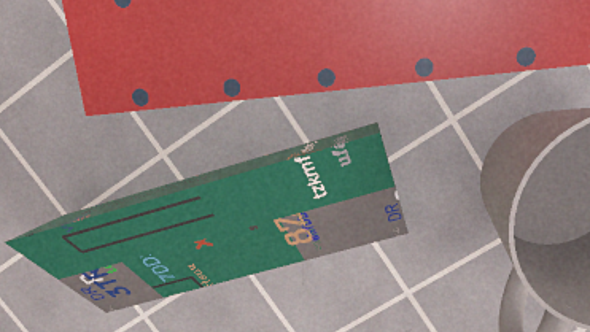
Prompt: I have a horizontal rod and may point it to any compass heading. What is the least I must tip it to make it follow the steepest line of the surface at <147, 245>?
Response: 39 deg.

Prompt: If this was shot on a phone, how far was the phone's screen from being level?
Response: 12 deg.

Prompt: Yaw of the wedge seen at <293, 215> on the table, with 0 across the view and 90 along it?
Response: 18 deg.

